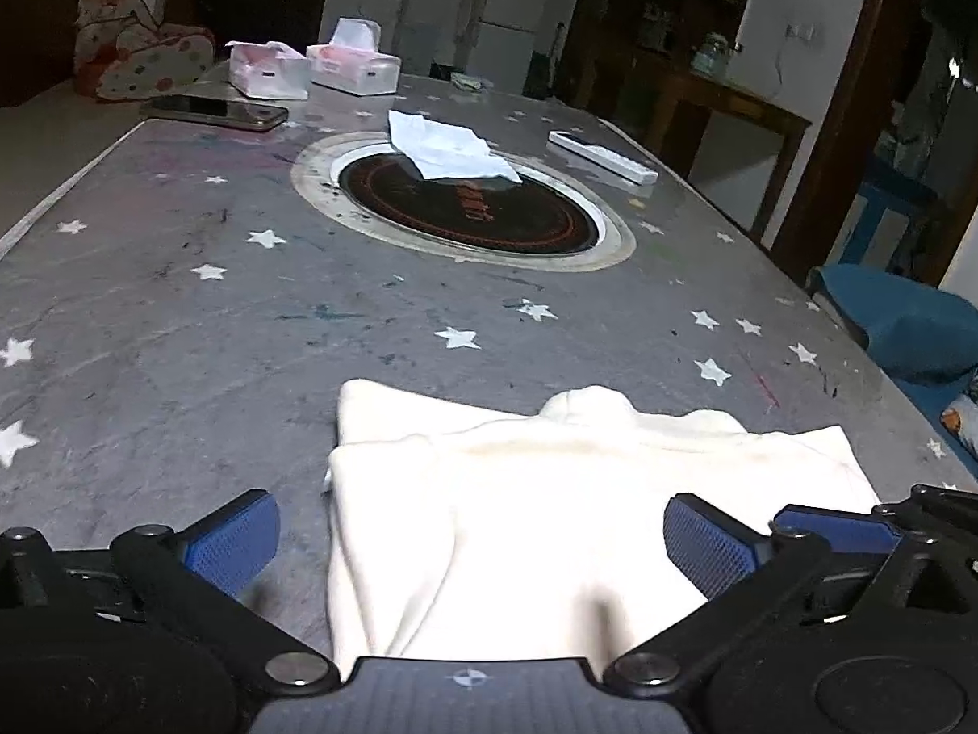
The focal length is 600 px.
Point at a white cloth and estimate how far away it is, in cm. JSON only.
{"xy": [445, 151], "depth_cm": 60.4}
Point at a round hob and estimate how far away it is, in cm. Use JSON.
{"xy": [466, 203], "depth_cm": 51.2}
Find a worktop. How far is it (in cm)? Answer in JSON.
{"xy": [147, 349], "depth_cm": 25.4}
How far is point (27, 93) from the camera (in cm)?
258.4
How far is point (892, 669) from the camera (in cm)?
4.8
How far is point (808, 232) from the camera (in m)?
2.294
